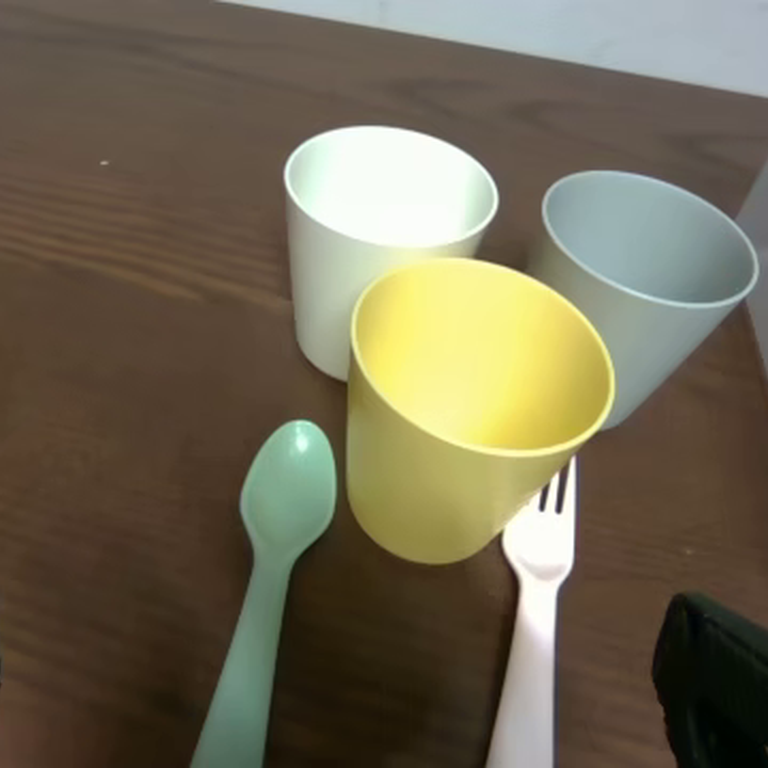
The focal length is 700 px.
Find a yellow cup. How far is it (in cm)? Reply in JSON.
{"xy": [478, 372], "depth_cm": 24.5}
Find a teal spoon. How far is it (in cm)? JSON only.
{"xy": [291, 481], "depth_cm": 25.0}
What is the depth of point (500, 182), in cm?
41.5
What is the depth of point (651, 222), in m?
0.27
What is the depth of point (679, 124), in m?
0.49
